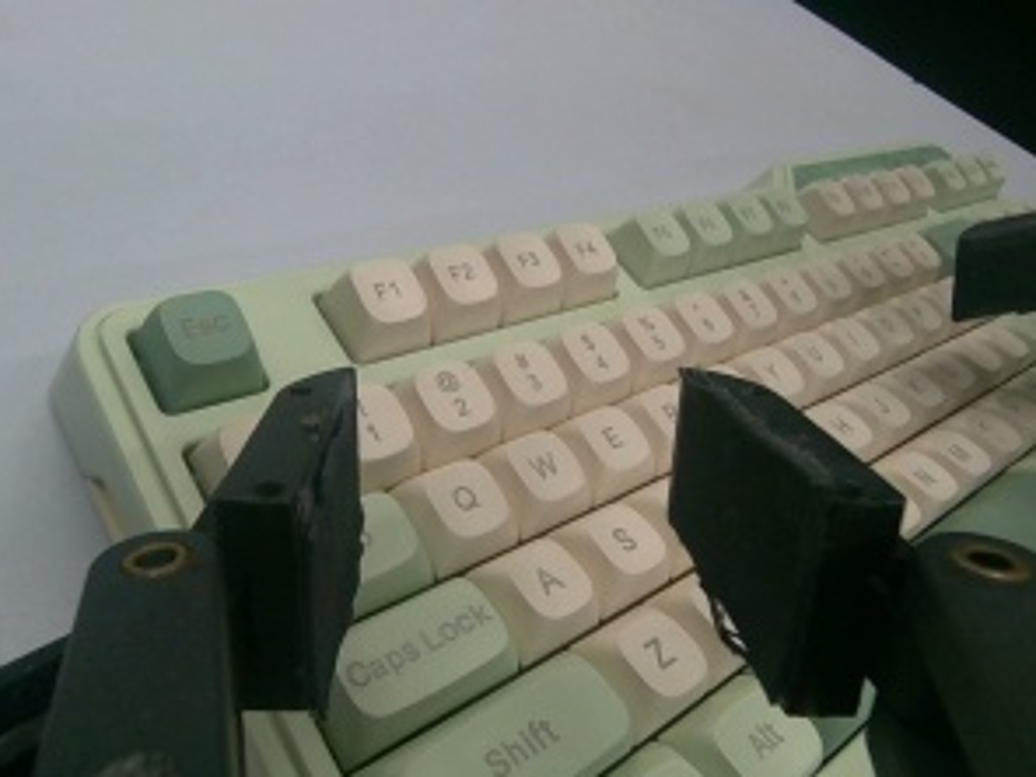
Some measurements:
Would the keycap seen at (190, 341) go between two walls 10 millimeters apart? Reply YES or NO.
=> NO
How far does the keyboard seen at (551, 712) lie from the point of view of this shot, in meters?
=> Approx. 0.11 meters
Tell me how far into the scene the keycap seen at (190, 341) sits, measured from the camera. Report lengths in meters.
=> Approx. 0.13 meters
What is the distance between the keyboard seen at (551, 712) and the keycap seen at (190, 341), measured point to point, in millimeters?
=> Approx. 83 millimeters
